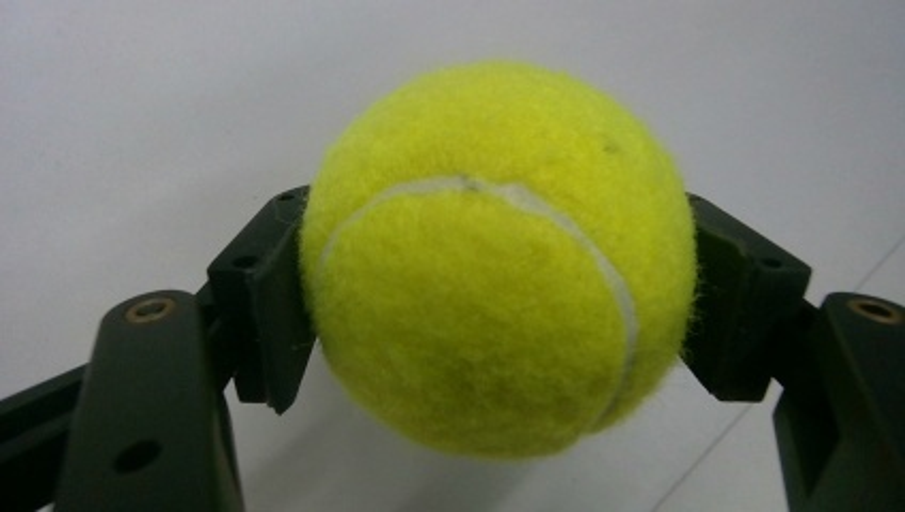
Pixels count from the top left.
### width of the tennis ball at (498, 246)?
66 mm or so.

